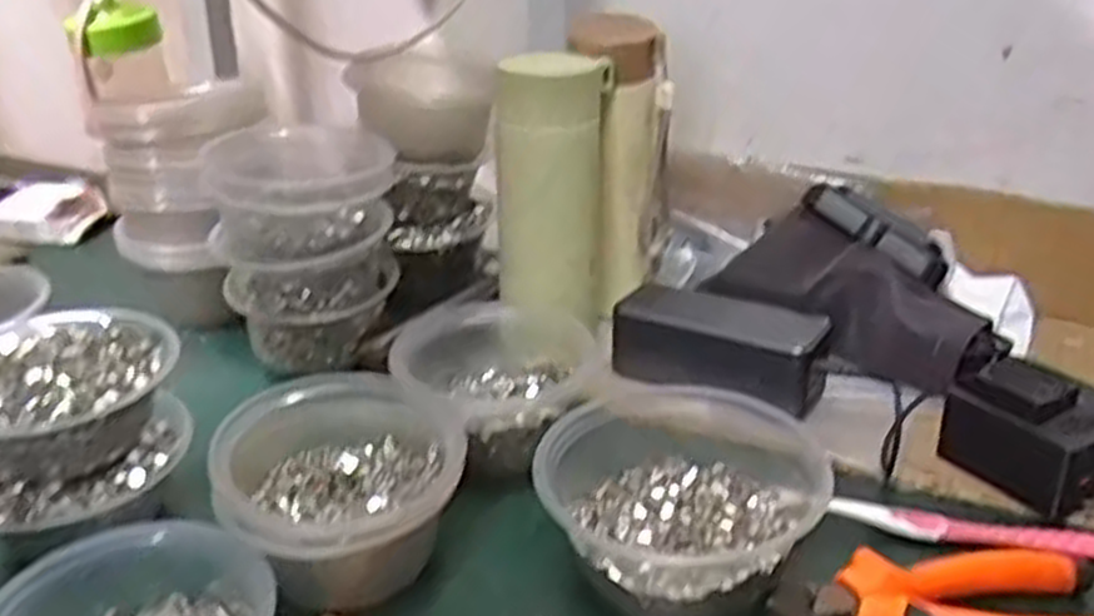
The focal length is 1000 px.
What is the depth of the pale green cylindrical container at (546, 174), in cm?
63.3
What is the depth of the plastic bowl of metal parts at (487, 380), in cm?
57.8
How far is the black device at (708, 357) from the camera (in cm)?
63.4
